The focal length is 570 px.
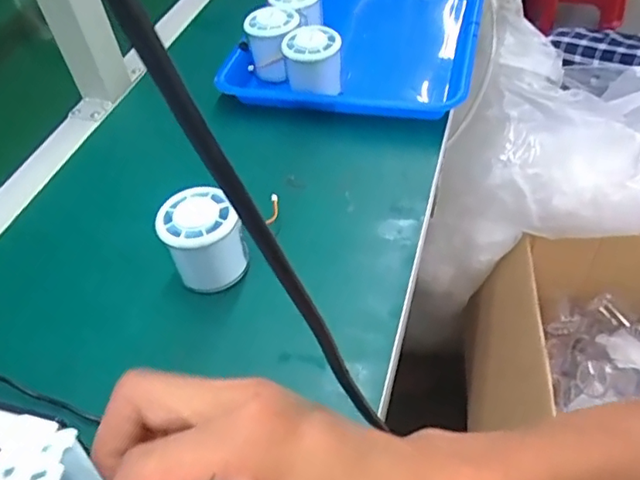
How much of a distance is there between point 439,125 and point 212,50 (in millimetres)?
276

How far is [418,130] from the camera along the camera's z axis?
540 mm

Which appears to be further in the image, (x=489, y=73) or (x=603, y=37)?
(x=603, y=37)

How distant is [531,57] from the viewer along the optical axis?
78.0 cm

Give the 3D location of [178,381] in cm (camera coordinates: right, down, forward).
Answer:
(-5.9, 5.9, 23.7)

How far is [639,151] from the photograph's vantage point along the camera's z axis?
0.727 metres

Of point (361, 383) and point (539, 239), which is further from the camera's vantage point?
point (539, 239)

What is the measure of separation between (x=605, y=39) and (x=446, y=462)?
87.1 centimetres

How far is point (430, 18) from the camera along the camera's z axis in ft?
2.721

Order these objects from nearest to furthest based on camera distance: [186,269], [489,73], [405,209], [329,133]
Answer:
[186,269] < [405,209] < [329,133] < [489,73]

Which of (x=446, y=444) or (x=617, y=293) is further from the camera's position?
(x=617, y=293)

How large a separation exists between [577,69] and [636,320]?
16.06 inches

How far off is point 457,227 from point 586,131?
213mm

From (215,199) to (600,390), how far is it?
25.98 inches

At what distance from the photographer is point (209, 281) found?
409 millimetres

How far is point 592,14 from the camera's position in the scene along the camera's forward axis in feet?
6.923

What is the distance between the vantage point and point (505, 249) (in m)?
0.815

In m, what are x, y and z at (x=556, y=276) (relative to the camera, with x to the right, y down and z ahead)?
(0.364, 0.055, 0.872)

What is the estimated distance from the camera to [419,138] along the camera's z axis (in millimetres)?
533

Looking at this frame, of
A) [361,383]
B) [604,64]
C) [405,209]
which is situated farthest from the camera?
[604,64]

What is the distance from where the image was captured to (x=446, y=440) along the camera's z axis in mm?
269

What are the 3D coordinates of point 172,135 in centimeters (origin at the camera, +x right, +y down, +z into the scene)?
(-14.2, -10.1, 54.5)

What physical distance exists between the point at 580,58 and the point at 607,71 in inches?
2.13
